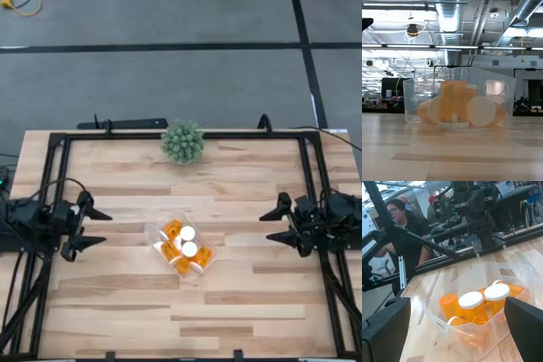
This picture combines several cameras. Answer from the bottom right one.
claw alignment to the basket located at (485,330) (inches; positive means right and down): (2.3, 5.0)
end effector to the basket located at (485,330) axial (inches): 5.4
the bottles located at (471,302) left/right of gripper: right
